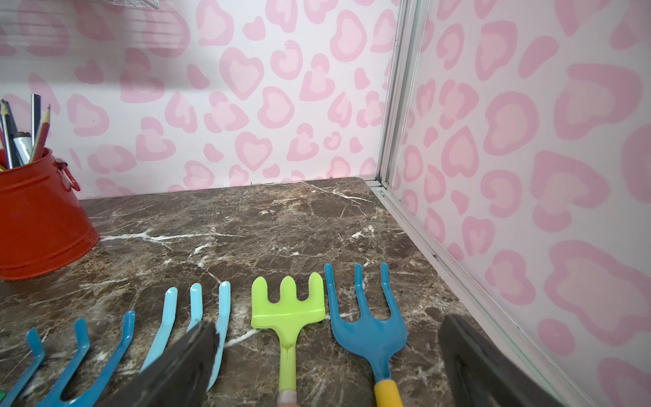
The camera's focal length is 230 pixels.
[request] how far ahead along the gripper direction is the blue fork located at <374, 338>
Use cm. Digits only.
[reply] 7.3
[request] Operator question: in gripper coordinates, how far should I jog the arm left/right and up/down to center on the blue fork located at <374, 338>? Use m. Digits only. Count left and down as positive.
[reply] -0.041, 0.106
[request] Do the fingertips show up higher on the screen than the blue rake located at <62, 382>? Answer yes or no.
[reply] yes
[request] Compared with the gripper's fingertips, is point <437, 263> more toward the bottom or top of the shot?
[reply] top
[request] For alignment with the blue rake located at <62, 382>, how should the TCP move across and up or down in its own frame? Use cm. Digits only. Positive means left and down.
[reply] 20.8, 10.6
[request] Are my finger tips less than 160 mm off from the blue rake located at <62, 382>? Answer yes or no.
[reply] no
